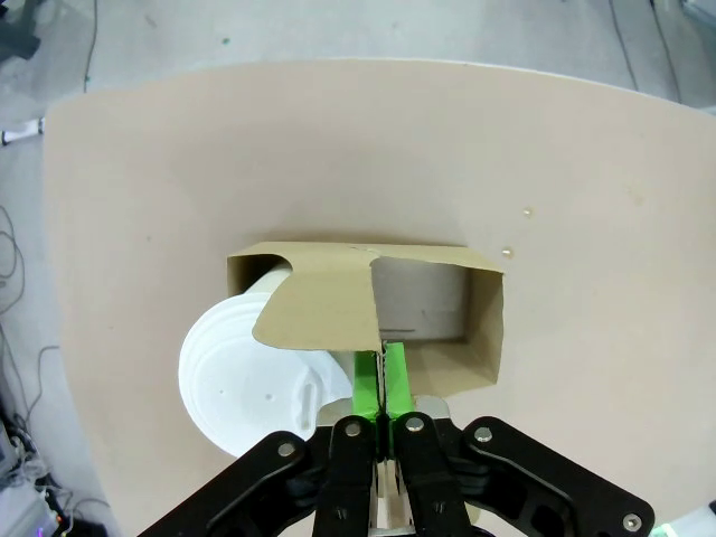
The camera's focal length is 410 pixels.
how far is the carrier seen at (483, 324) from the spot at (659, 28) in real life
I need it in mm.
Answer: ~1621 millimeters
how far is the spot at (609, 69) from the spot at (206, 213) in real life
I need it in mm.
Answer: ~1383 millimeters
how far is the spot at (324, 473) from the spot at (666, 321) in real life
I need it in mm.
Answer: ~437 millimeters
